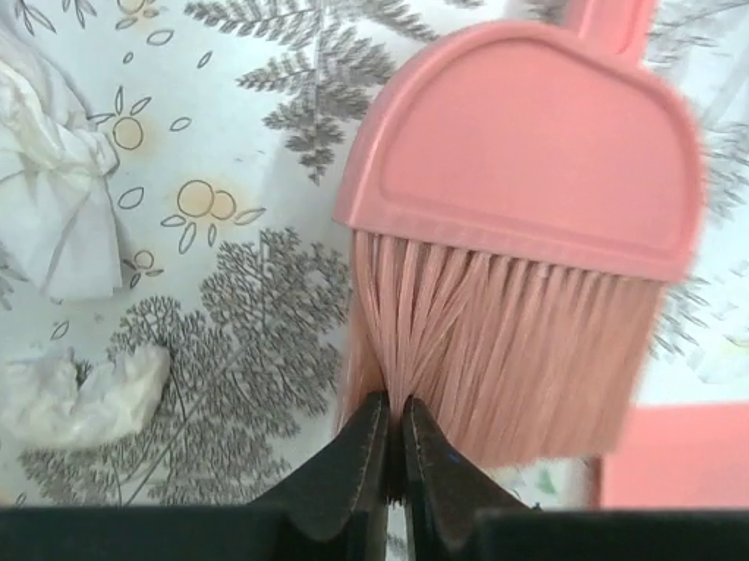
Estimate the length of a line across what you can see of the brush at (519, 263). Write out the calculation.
Real span ~ 11.6 cm
Edges: (514, 21), (524, 463)
Span in the image = sqrt((524 - 514)**2 + (463 - 21)**2) = 442 px
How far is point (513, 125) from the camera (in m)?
0.131
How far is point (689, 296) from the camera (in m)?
0.195
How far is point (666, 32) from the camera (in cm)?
16.2
